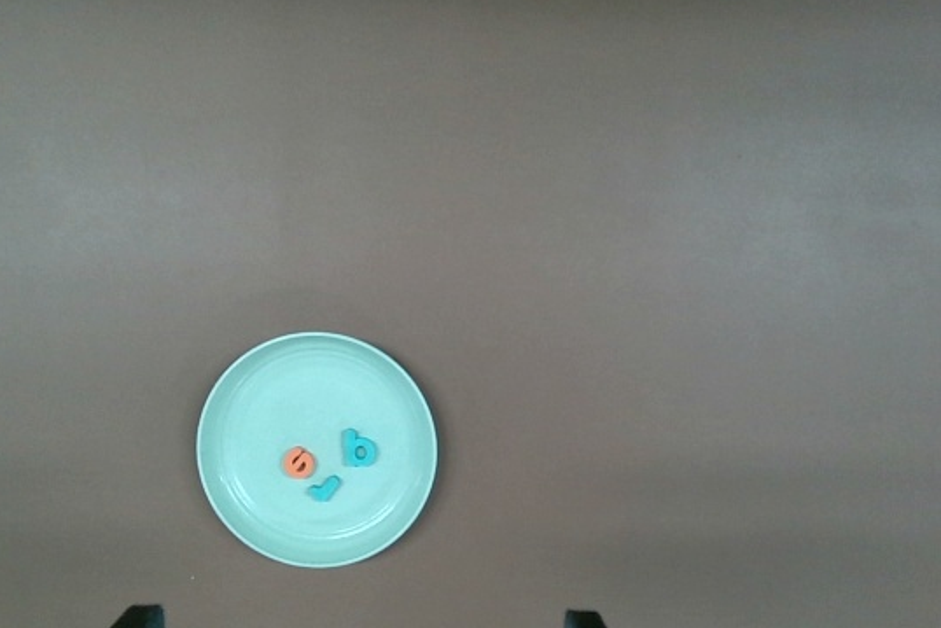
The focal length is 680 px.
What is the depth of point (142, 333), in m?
0.577
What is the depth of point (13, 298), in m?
0.575
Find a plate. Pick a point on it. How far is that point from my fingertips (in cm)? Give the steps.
Where the fingertips would meet: at (370, 625), depth: about 16.4 cm
Plate: at (315, 429), depth: about 57.8 cm
Forward = object depth - fingertip depth = 57.8 - 16.4 = 41.4 cm
Right of the fingertips: about -7.4 cm
Down from the fingertips: about -1.7 cm
Distance = sqrt(forward^2 + right^2 + down^2) = sqrt(41.4^2 + (-7.4)^2 + (-1.7)^2) = 42.1 cm
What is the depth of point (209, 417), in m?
0.562
